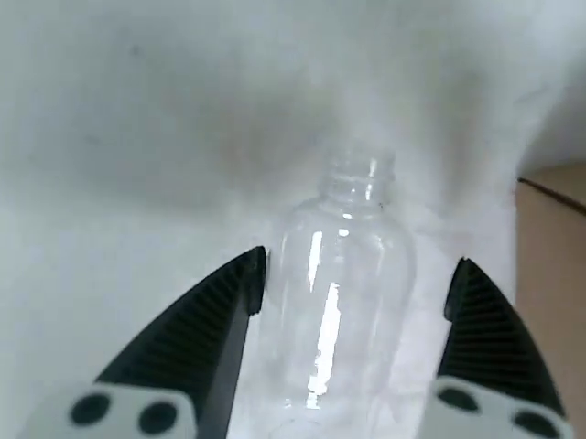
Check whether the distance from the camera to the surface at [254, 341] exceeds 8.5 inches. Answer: no
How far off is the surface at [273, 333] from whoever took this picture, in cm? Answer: 16.1 centimeters
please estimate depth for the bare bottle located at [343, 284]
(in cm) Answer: 15.3 centimeters
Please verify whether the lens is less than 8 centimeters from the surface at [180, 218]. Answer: no
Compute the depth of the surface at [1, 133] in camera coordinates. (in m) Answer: 0.135 meters
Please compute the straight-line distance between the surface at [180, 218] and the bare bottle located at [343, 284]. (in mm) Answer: 64 millimeters
